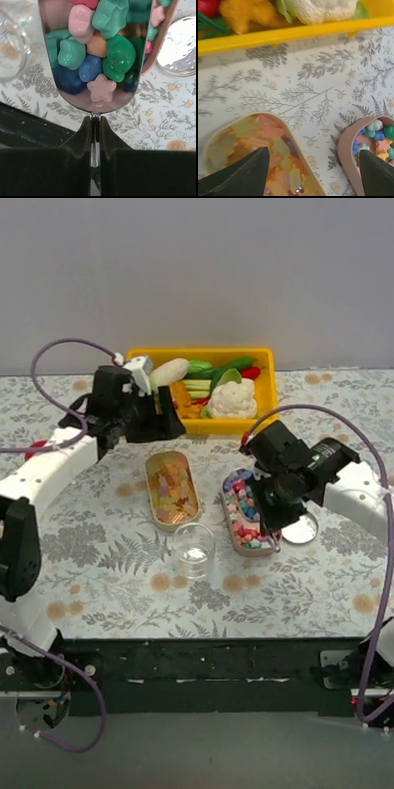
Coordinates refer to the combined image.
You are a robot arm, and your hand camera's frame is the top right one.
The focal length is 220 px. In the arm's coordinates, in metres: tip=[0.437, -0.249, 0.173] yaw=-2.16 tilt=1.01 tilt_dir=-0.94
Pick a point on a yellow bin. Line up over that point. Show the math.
Yellow bin: pixel (280, 36)
Spot straight below the gripper: (258, 145)
Offset right in the image: about 0.006 m
Offset up in the image: about 0.117 m
Image right, in the arm's axes = (cos(yaw), sin(yaw)) = (cos(-2.16), sin(-2.16)) = (-0.556, -0.831)
Image up, in the arm's axes = (-sin(yaw), cos(yaw)) = (0.831, -0.556)
Move = offset right * image right + offset up * image up = 0.006 * (-0.556, -0.831) + 0.117 * (0.831, -0.556) = (0.094, -0.070) m
Target = tip + move = (0.437, -0.249) + (0.094, -0.070) = (0.531, -0.319) m
Length of the move = sqrt(0.094^2 + (-0.070)^2) = 0.117 m
Already lined up (within 0.02 m)? 0.117 >= 0.02, so no
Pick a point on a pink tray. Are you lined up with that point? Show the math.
Pink tray: pixel (344, 147)
Spot straight below the gripper: (258, 145)
Offset right in the image: about 0.117 m
Offset up in the image: about -0.005 m
Image right, in the arm's axes = (cos(yaw), sin(yaw)) = (cos(-2.16), sin(-2.16)) = (-0.556, -0.831)
Image up, in the arm's axes = (-sin(yaw), cos(yaw)) = (0.831, -0.556)
Move = offset right * image right + offset up * image up = 0.117 * (-0.556, -0.831) + (-0.005) * (0.831, -0.556) = (-0.069, -0.094) m
Target = tip + move = (0.437, -0.249) + (-0.069, -0.094) = (0.368, -0.343) m
Length of the move = sqrt((-0.069)^2 + (-0.094)^2) = 0.117 m
Lined up (within 0.02 m)? 0.117 >= 0.02, so no
